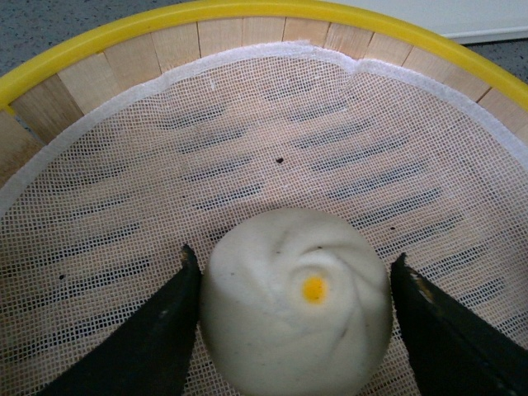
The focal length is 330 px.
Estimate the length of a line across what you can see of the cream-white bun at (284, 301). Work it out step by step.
Physical span ≈ 5.1 cm
Opposite edges: (200, 301), (391, 301)
Span in pixels = 391 − 200 = 191 px
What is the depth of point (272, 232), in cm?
8.7
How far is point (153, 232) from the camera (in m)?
0.120
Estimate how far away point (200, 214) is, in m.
0.124
